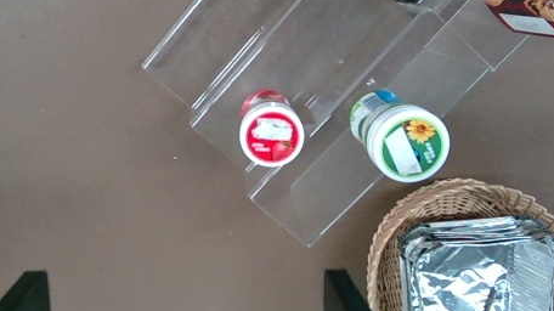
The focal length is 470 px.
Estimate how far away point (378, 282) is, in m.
0.573
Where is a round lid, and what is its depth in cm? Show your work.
Position in the image: (270, 126)
Opposite edges: (265, 102), (277, 165)
Size in pixels = sqrt((277 - 265)^2 + (165 - 102)^2) = 64 px
Real size: about 5.6 cm
Distance from the camera = focal length * real size / size in pixels = 470 * 5.6 / 64 = 41.1 cm
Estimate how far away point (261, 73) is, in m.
0.556
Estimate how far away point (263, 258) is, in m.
0.615
